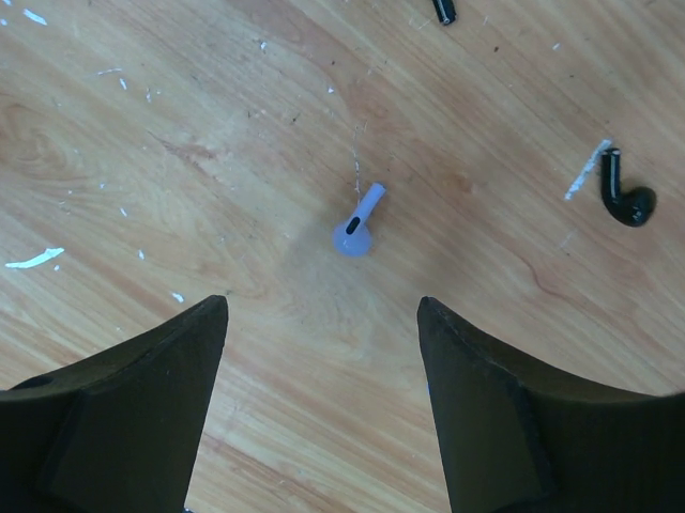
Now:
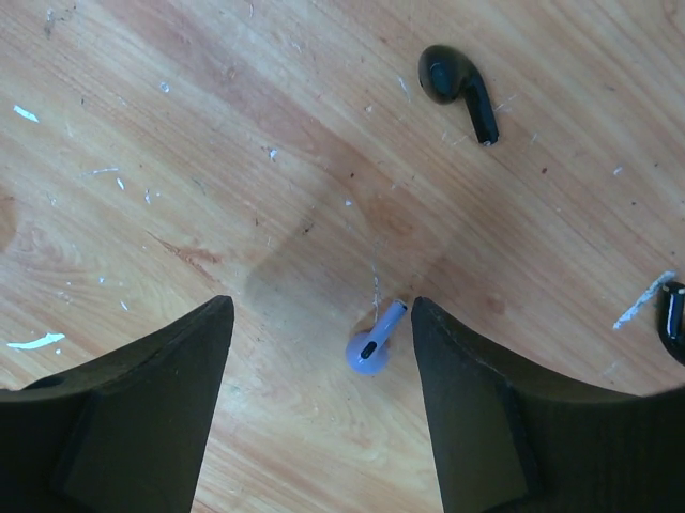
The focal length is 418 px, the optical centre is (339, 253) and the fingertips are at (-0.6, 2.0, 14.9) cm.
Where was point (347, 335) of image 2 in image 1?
[332, 225]
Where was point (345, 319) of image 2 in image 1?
[330, 207]
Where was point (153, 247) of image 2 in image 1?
[153, 147]
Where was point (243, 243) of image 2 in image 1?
[237, 136]
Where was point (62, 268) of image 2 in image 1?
[64, 176]
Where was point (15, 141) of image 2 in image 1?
[24, 45]
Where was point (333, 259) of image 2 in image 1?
[318, 146]
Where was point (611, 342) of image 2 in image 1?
[565, 214]
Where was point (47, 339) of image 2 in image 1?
[46, 255]
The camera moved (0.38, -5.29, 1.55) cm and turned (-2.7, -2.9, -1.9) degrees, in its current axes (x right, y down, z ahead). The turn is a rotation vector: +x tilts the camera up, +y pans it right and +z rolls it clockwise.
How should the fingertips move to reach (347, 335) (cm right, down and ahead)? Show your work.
Same point in image 1: (332, 225)
Lens distortion: small
Without the rotation = (332, 225) rotated by (2.7, 2.9, 1.9) degrees = (354, 205)
Shift in y = 205 − 335 = -130 px
Pixels from centre = 205 − 253 = -48 px
Depth = (focal length × move down − pixels from centre × move ahead) / shift = (418 × (-5.29) − (-48) × 1.55) / (-130) = (-2211.22 − (-74.4)) / (-130) = -2136.82 / (-130) = 16.4 cm
Right of the camera = (x − centre x) × depth / focal length = (347 − 339) × 16.4 / 418 = 0.3 cm
Down from the camera = (y − centre y) × depth / focal length = (335 − 253) × 16.4 / 418 = 3.2 cm
Offset = (right, down, depth) − fingertips = (0.3, 3.2, 16.4) − (-0.6, 2.0, 14.9) = (0.9, 1.2, 1.5) cm
Between the fingers? no
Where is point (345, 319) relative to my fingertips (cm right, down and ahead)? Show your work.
Same point in image 1: (330, 207)
Lens distortion: small
Without the rotation = (330, 207) rotated by (2.7, 2.9, 1.9) degrees = (353, 187)
Shift in y = 187 − 319 = -132 px
Pixels from centre = 187 − 253 = -66 px
Depth = (focal length × move down − pixels from centre × move ahead) / shift = (418 × (-5.29) − (-66) × 1.55) / (-132) = (-2211.22 − (-102.3)) / (-132) = -2108.92 / (-132) = 16.0 cm
Right of the camera = (x − centre x) × depth / focal length = (345 − 339) × 16.0 / 418 = 0.2 cm
Down from the camera = (y − centre y) × depth / focal length = (319 − 253) × 16.0 / 418 = 2.5 cm
Offset = (right, down, depth) − fingertips = (0.2, 2.5, 16.0) − (-0.6, 2.0, 14.9) = (0.8, 0.5, 1.1) cm
Between the fingers? maybe
